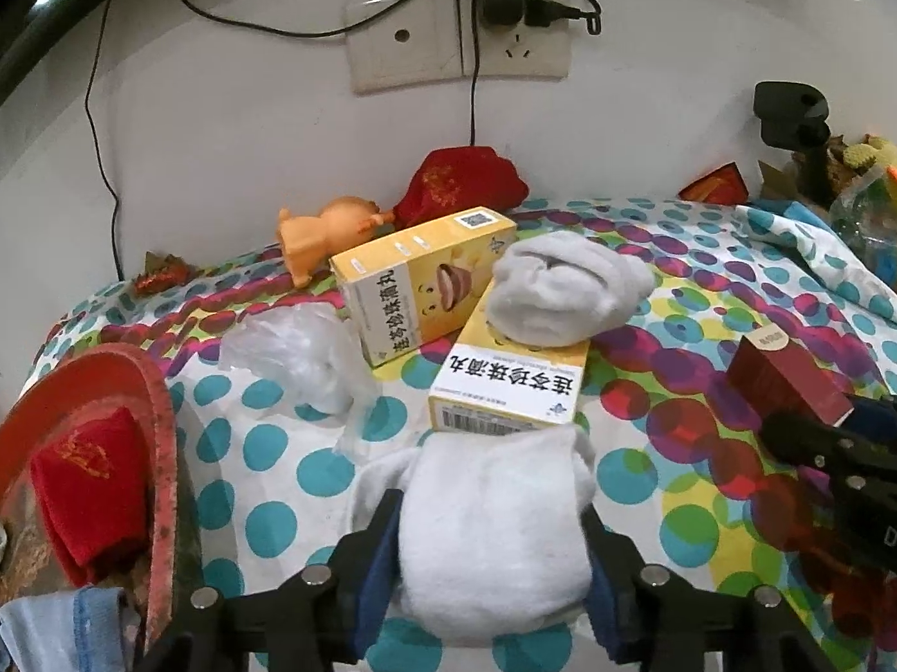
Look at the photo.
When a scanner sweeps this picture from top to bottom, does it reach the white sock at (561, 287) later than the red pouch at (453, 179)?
yes
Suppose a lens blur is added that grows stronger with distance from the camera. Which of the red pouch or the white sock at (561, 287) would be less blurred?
the white sock
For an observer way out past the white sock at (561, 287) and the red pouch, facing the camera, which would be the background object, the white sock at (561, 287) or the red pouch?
the white sock
